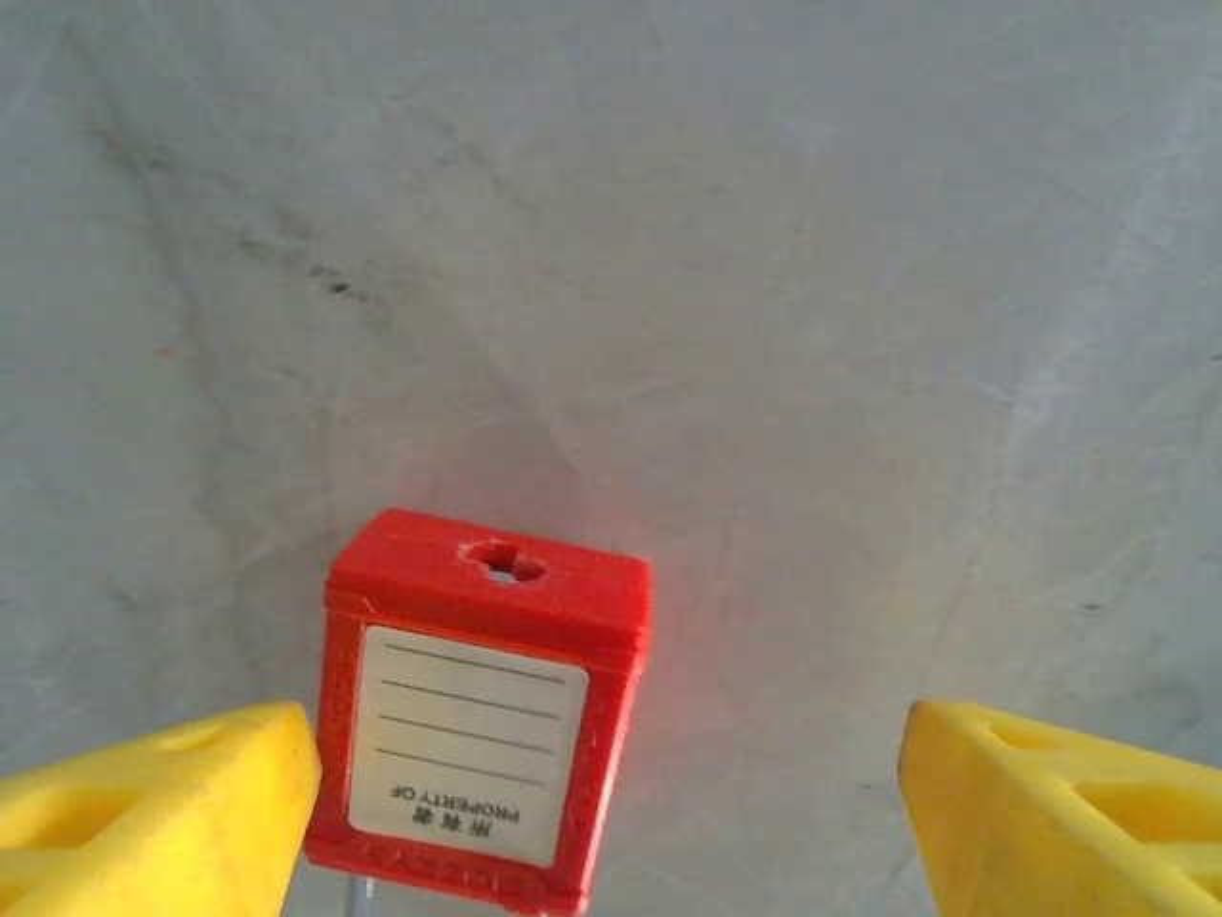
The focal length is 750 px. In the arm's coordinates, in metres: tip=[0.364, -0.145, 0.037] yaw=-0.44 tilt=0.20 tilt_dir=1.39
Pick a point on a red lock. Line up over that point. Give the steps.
Red lock: at (485, 650)
Where the gripper would land: (606, 744)
Error right in the image ≈ -0.014 m
Error up in the image ≈ 0.013 m
Image right, in the arm's axes = (cos(yaw), sin(yaw)) = (cos(-0.44), sin(-0.44)) = (0.905, -0.426)
Image up, in the arm's axes = (-sin(yaw), cos(yaw)) = (0.426, 0.905)
Move = error right * image right + error up * image up = -0.014 * (0.905, -0.426) + 0.013 * (0.426, 0.905) = (-0.007, 0.018) m
New position = tip + move = (0.364, -0.145) + (-0.007, 0.018) = (0.357, -0.127) m
Distance to move = sqrt((-0.007)^2 + 0.018^2) = 0.019 m
Lined up already (within 0.02 m)? 0.019 < 0.02, so yes
